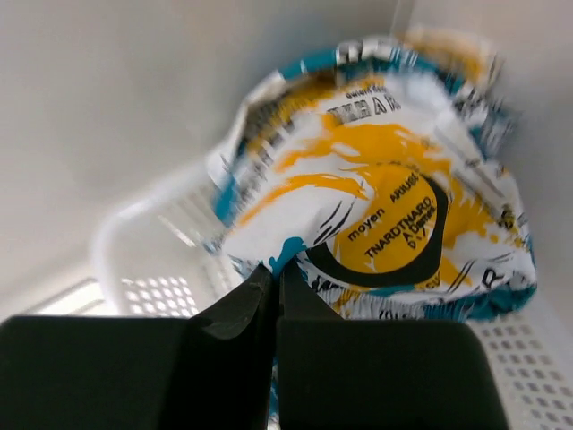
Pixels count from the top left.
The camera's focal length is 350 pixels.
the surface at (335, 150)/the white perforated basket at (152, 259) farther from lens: The white perforated basket at (152, 259)
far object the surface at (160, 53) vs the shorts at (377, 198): The surface at (160, 53)
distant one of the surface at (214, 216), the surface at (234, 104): The surface at (214, 216)
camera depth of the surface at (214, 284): 34 cm
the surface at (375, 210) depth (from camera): 14 cm
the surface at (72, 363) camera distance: 3 cm
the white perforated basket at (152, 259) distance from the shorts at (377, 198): 21 cm
